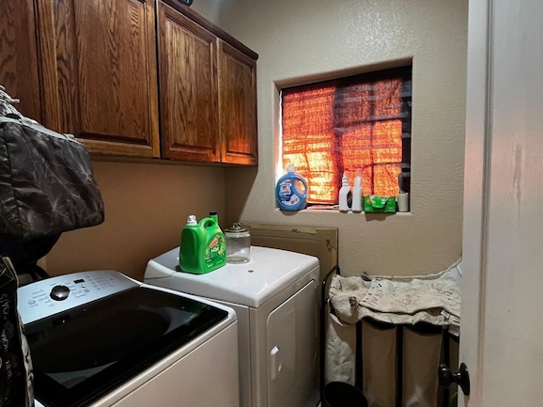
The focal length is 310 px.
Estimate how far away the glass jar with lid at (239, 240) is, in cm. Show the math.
Edges: (237, 222), (238, 263)
Real span ≈ 26.2 cm
Span in pixels = √((238 − 237)² + (263 − 222)²) = 41 px
Depth = focal length × real span ÷ span in pixels = 310 × 26.2 ÷ 41 = 198.1 cm
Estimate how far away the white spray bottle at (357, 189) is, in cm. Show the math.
Edges: (358, 170), (357, 212)
Real span ≈ 28.0 cm
Span in pixels = √((358 − 357)² + (212 − 170)²) = 42 px
Depth = focal length × real span ÷ span in pixels = 310 × 28.0 ÷ 42 = 206.7 cm
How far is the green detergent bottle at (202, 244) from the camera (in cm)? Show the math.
Edges: (202, 218), (202, 274)
Real span ≈ 28.6 cm
Span in pixels = 274 − 218 = 56 px
Depth = focal length × real span ÷ span in pixels = 310 × 28.6 ÷ 56 = 158.3 cm
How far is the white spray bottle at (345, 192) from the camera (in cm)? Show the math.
Edges: (345, 172), (344, 212)
Real span ≈ 27.0 cm
Span in pixels = √((345 − 344)² + (212 − 172)²) = 40 px
Depth = focal length × real span ÷ span in pixels = 310 × 27.0 ÷ 40 = 209.2 cm
